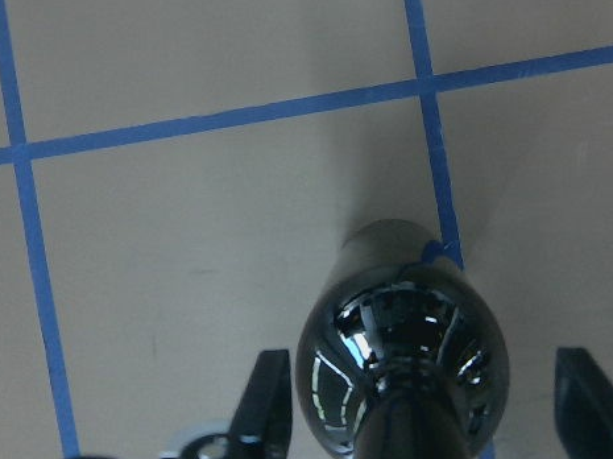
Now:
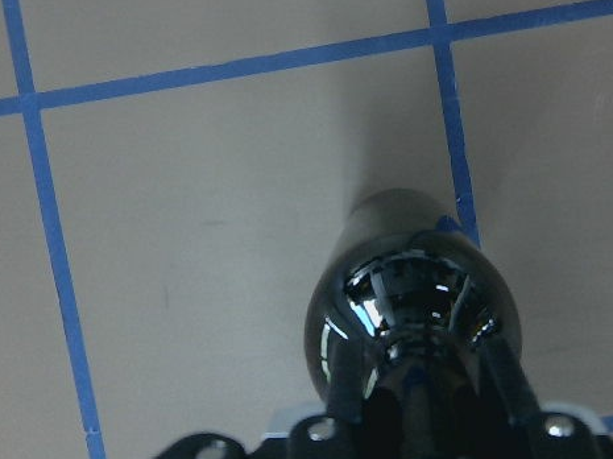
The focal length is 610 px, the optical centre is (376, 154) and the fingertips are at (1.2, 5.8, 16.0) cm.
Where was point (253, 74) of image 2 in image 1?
[243, 124]
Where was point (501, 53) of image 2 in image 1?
[486, 103]
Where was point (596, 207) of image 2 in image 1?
[581, 253]
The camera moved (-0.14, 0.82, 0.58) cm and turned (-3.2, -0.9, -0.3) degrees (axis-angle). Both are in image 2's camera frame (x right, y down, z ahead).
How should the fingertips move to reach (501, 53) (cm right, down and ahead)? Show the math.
Match in image 1: (486, 103)
Lens distortion: small
With the camera's turn undone = (486, 103) rotated by (3.2, 0.9, 0.3) degrees = (497, 69)
Parallax in y = 69 - 53 = 16 px
Pixels from centre = 69 - 154 = -85 px
Depth = (focal length × move down - pixels from centre × move ahead) / parallax = (610 × 0.82 - (-85) × 0.58) / 16 = (500.2 - (-49.3)) / 16 = 549.5 / 16 = 34.3 cm
Right of the camera = (x - centre x) × depth / focal length = (501 - 376) × 34.3 / 610 = 7.0 cm
Down from the camera = (y - centre y) × depth / focal length = (53 - 154) × 34.3 / 610 = -5.7 cm
From the fingertips = (right, down, depth) - fingertips = (7.0, -5.7, 34.3) - (1.2, 5.8, 16.0) = (5.8, -11.5, 18.3) cm
If I closed now, would that point be between the fingertips? no
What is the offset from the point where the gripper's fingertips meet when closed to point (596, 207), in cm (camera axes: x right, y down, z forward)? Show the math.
Match in image 1: (581, 253)
Lens distortion: small
With the camera's turn undone = (581, 253) rotated by (3.2, 0.9, 0.3) degrees = (590, 220)
Parallax in y = 220 - 207 = 13 px
Pixels from centre = 220 - 154 = 66 px
Depth = (focal length × move down - pixels from centre × move ahead) / parallax = (610 × 0.82 - 66 × 0.58) / 13 = (500.2 - 38.28) / 13 = 461.92 / 13 = 35.5 cm
Right of the camera = (x - centre x) × depth / focal length = (596 - 376) × 35.5 / 610 = 12.8 cm
Down from the camera = (y - centre y) × depth / focal length = (207 - 154) × 35.5 / 610 = 3.1 cm
From the fingertips = (right, down, depth) - fingertips = (12.8, 3.1, 35.5) - (1.2, 5.8, 16.0) = (11.6, -2.7, 19.5) cm
If I closed now, would that point be between the fingertips? no
